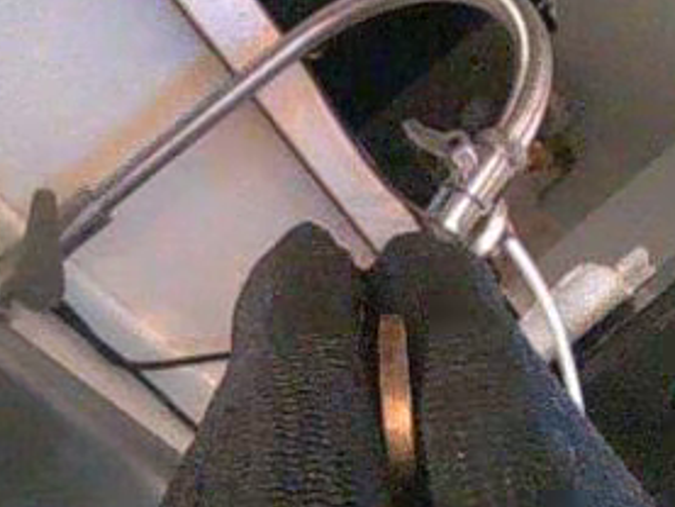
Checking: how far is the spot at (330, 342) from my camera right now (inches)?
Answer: 3.0 in or so.
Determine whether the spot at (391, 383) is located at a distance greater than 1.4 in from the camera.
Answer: yes
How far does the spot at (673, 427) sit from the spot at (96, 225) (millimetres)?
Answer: My estimate is 403 mm.
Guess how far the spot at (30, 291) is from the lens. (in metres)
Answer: I'd estimate 0.541 m.
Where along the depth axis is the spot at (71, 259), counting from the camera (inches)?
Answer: Depth: 26.1 in.
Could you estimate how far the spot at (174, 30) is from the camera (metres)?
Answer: Somewhere near 0.594 m.
